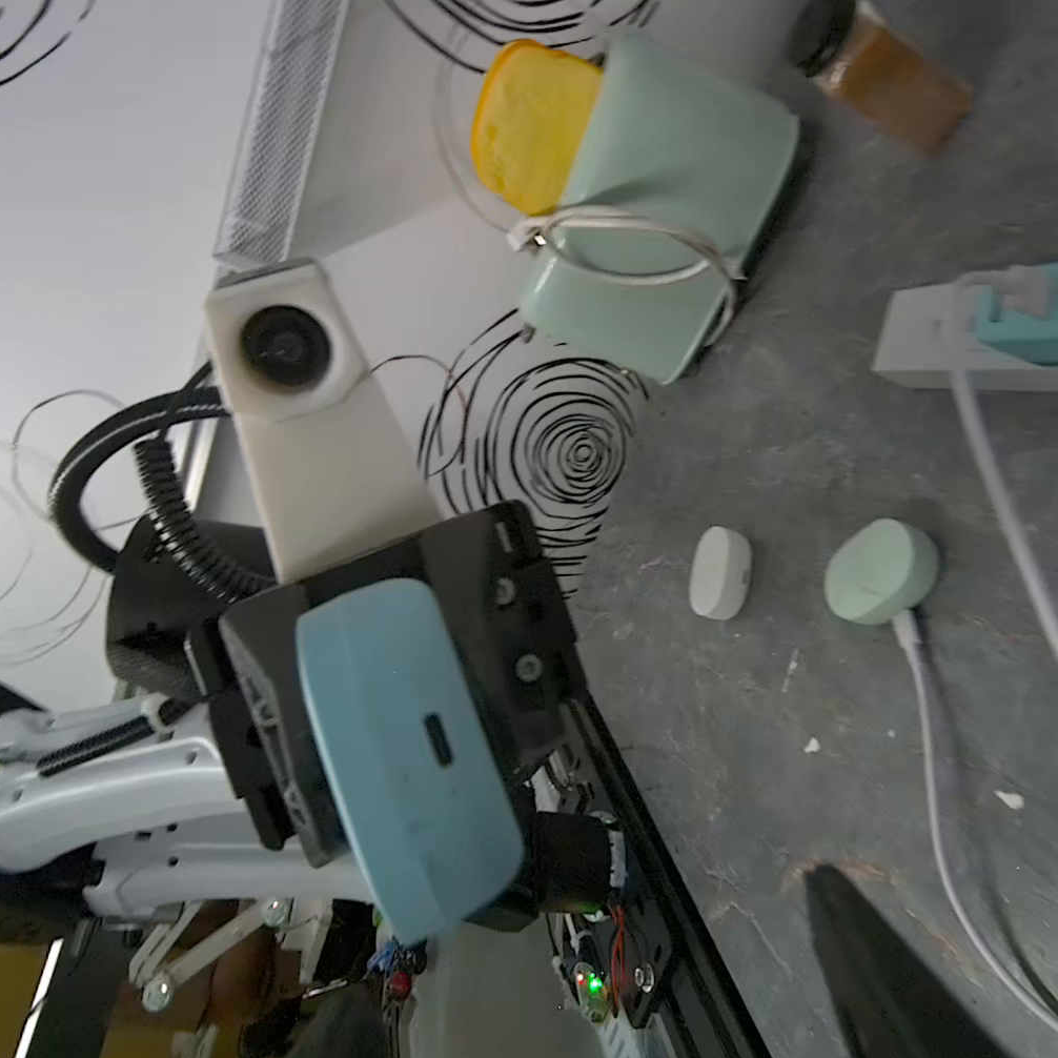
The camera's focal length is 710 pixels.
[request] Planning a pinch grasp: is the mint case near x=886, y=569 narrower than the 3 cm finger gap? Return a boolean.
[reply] false
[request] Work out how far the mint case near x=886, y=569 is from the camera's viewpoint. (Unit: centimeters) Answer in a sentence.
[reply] That's 36.7 cm.
